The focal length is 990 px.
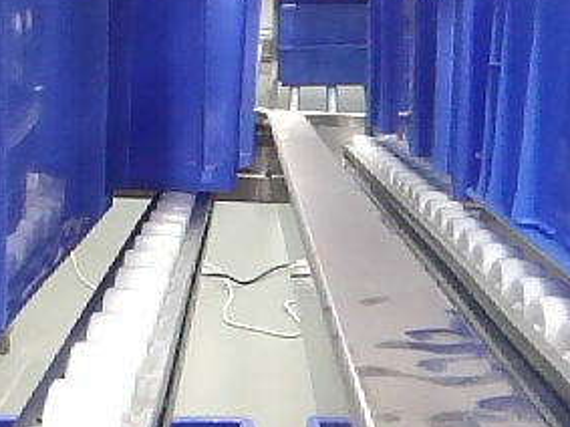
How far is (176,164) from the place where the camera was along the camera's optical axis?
0.67 meters

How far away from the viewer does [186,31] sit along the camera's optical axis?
2.146ft

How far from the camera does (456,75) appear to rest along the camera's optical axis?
614 millimetres

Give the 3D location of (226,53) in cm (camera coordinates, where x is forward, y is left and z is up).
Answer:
(66.0, 3.9, 10.6)

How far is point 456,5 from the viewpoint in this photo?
609 mm

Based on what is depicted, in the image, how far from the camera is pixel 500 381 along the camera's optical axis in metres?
0.30

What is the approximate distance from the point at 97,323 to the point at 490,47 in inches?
11.46

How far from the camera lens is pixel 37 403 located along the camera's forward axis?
30.9 cm

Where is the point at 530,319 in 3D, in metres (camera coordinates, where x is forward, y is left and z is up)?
(0.413, -0.102, -0.044)

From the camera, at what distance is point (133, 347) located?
361mm

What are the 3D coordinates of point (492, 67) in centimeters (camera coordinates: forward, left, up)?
(55.8, -11.5, 8.1)

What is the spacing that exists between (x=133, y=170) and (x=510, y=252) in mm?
280

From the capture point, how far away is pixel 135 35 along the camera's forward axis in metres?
0.64

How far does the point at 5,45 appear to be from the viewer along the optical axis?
30.6 centimetres

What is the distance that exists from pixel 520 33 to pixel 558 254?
0.13m
